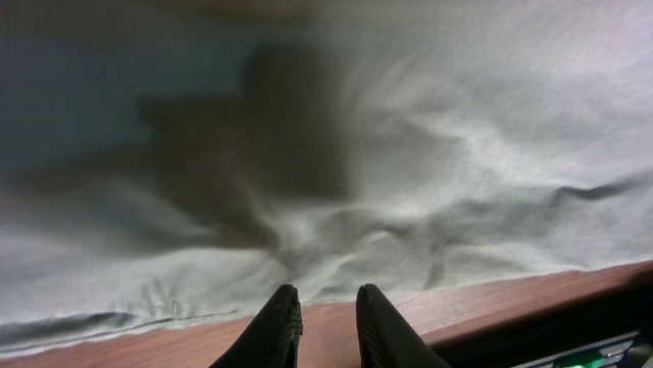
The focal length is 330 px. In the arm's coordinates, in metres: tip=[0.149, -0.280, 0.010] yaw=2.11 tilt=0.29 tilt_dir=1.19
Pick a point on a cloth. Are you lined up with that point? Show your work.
Cloth: at (476, 107)
Going straight down, the gripper lands at: (317, 256)
Error right in the picture ≈ 0.043 m
Error up in the picture ≈ 0.048 m
Picture right, in the arm's axes = (cos(yaw), sin(yaw)) = (cos(2.11), sin(2.11)) = (-0.513, 0.858)
Picture up, in the arm's axes = (-sin(yaw), cos(yaw)) = (-0.858, -0.513)
Move = error right × picture right + error up × picture up = 0.043 × (-0.513, 0.858) + 0.048 × (-0.858, -0.513) = (-0.063, 0.012) m
Target = tip + move = (0.149, -0.280) + (-0.063, 0.012) = (0.086, -0.268) m
Length of the move = √((-0.063)² + 0.012²) = 0.064 m
Lined up (within 0.02 m)? 0.064 ≥ 0.02, so no
